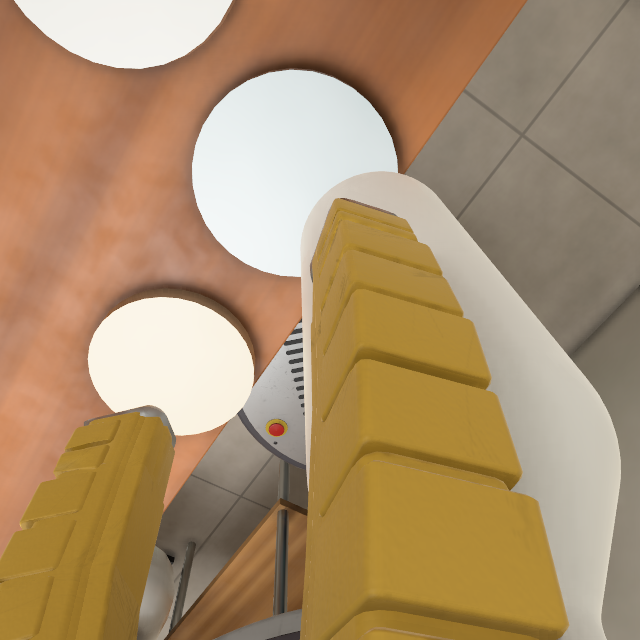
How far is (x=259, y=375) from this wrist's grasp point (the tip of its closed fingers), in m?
0.280

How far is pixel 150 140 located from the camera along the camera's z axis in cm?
33.5

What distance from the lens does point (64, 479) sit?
120 mm

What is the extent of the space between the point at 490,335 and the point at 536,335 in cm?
1.2

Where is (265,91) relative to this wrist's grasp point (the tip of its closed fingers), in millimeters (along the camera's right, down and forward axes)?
(-24, -150, 172)

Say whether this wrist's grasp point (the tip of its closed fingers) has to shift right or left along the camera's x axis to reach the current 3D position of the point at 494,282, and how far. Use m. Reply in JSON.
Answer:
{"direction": "right", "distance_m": 0.045}

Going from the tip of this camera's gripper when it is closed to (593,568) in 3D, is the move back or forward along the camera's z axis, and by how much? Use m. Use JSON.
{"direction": "back", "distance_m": 0.059}

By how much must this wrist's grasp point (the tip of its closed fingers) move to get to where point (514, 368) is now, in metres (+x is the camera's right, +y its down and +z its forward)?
(0.038, -0.014, -0.048)

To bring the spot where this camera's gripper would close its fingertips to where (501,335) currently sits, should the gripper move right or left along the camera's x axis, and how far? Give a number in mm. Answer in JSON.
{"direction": "right", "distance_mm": 38}

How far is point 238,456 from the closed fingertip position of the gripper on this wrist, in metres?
1.468

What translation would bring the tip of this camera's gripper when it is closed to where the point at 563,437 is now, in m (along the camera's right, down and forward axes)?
(0.044, -0.004, -0.052)

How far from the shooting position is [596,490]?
0.285 feet

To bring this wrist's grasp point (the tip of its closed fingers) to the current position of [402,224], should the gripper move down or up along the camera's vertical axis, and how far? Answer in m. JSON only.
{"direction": "up", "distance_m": 0.041}

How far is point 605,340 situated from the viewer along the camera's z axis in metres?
1.349

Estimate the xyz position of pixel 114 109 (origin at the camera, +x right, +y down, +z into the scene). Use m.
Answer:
(-0.121, -0.123, 0.326)

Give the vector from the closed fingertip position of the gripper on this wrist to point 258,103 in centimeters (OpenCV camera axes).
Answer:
(-2.9, -14.5, 17.5)

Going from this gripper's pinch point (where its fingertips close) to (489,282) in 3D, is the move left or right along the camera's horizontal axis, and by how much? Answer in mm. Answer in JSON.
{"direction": "right", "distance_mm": 43}

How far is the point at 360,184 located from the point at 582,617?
5.85 inches

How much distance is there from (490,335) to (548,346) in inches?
0.49

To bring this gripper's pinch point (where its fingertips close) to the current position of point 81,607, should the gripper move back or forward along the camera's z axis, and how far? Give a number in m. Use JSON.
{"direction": "back", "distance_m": 0.048}
